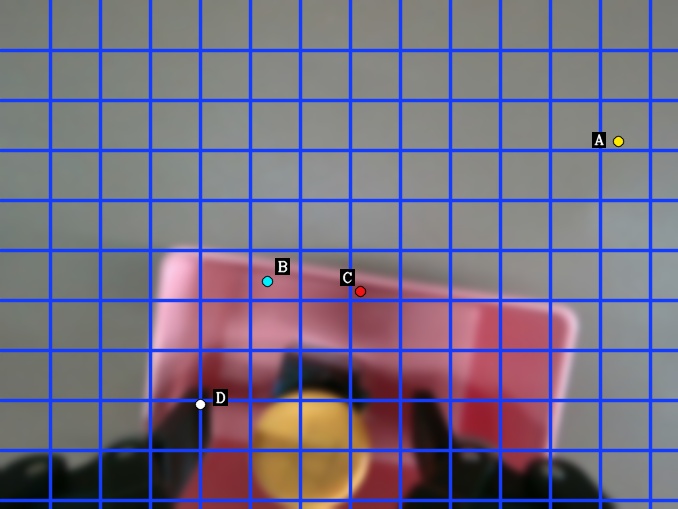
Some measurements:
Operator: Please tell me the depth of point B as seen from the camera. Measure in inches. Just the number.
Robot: 8.1
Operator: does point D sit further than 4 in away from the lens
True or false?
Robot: True.
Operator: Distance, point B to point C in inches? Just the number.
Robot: 1.8
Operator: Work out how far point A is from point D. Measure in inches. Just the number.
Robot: 9.1
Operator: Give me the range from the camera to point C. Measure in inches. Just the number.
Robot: 8.2
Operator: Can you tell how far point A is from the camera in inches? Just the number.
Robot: 8.2
